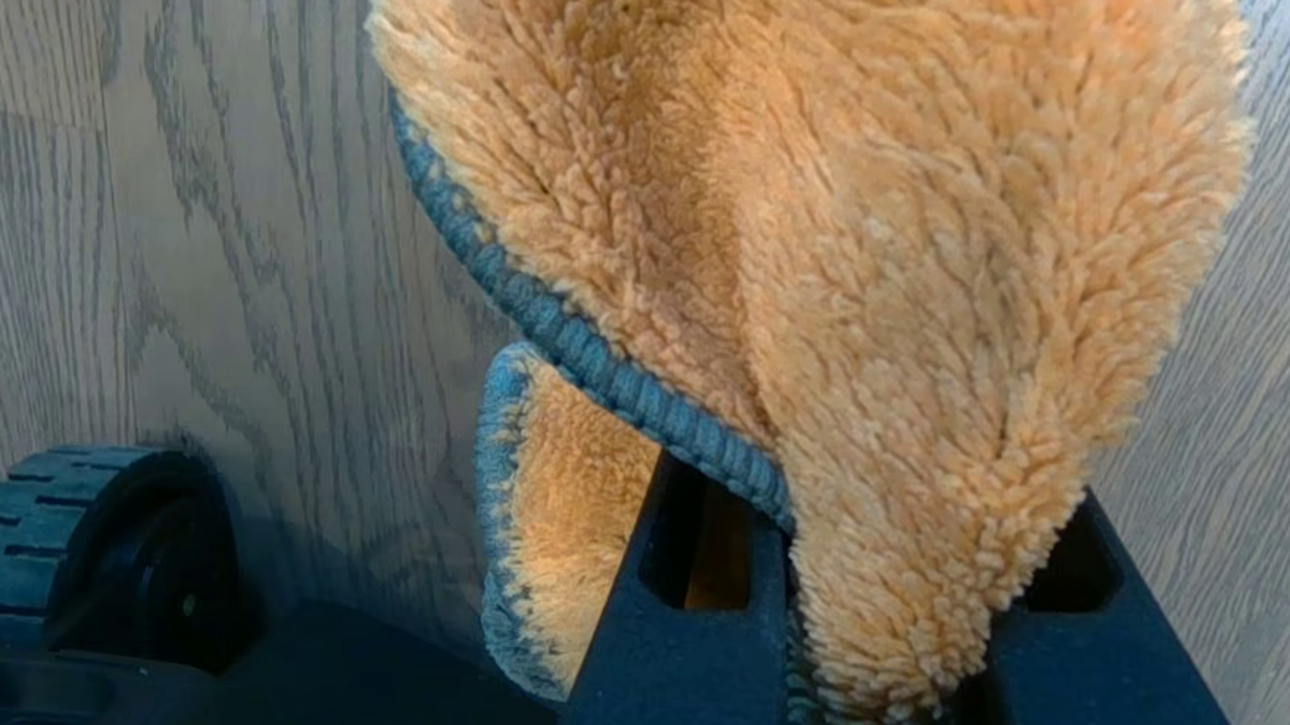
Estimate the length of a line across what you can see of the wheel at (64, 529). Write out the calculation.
True size ≈ 7.0 cm
Opposite edges: (40, 454), (87, 601)
Size in the image = √((87 - 40)² + (601 - 454)²) = 154 px
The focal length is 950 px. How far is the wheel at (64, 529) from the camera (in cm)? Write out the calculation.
Depth = focal length × true size / size in the image = 950 × 7.0 / 154 = 43.2 cm
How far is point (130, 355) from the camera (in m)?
0.481
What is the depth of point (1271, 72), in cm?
40.7
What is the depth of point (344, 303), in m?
0.465
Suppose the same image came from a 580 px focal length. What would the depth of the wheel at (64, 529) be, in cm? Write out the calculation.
Depth = focal length × true size / size in the image = 580 × 7.0 / 154 = 26.4 cm
